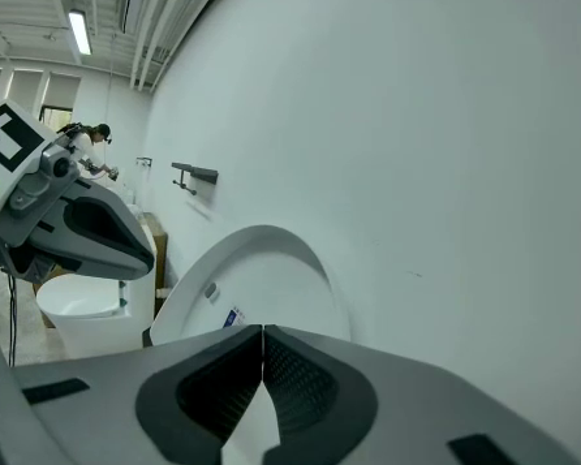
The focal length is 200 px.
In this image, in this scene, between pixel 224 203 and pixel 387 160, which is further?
pixel 224 203

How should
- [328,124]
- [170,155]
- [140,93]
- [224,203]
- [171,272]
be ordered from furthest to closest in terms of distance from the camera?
1. [140,93]
2. [170,155]
3. [171,272]
4. [224,203]
5. [328,124]

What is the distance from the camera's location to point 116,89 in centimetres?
263.7

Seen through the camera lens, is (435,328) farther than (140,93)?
No

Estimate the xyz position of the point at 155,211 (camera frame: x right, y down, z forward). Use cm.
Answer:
(-113.9, -17.6, 143.6)

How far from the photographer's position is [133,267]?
13.2 centimetres

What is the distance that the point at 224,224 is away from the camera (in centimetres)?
60.9

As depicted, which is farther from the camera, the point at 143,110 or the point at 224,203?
the point at 143,110

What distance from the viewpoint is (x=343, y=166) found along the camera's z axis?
0.341 m

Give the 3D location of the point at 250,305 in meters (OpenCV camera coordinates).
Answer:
(-0.071, 0.135, 0.345)

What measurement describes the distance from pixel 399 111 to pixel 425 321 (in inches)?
12.41

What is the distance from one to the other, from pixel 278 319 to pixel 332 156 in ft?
0.997

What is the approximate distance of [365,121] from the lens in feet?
1.017

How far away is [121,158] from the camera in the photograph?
3140mm

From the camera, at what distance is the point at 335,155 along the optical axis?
35.0 centimetres

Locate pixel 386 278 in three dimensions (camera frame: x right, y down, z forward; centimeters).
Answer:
(14.5, 6.8, 28.5)

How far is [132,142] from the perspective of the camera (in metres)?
3.197

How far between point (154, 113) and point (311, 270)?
3.473 metres

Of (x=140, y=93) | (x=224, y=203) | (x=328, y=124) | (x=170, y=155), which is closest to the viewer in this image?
(x=328, y=124)

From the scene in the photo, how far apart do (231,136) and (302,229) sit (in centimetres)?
45.2

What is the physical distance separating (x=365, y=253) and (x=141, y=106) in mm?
5150

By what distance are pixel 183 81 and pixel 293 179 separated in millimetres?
1696

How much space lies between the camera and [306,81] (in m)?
0.396
